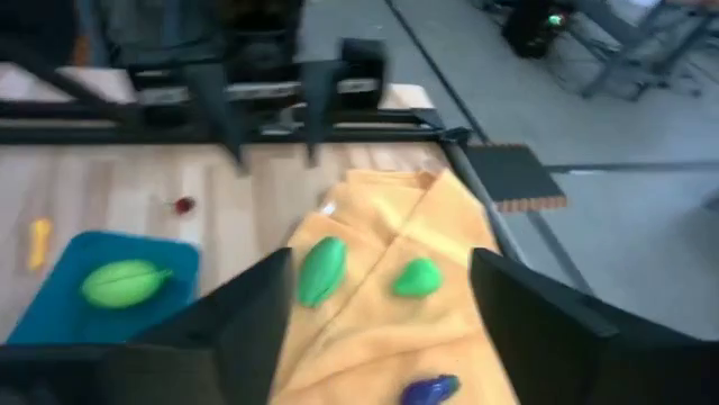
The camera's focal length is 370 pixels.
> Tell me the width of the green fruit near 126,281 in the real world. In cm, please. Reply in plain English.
The green fruit near 126,281 is roughly 4.6 centimetres across.
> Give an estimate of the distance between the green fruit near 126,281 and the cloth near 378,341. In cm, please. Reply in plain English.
The real-world distance between the green fruit near 126,281 and the cloth near 378,341 is approximately 26.8 centimetres.
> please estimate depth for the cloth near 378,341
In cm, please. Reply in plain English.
The cloth near 378,341 sits 40.7 centimetres from the camera.
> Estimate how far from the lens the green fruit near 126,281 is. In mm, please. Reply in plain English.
In camera coordinates, the green fruit near 126,281 has a depth of 362 millimetres.
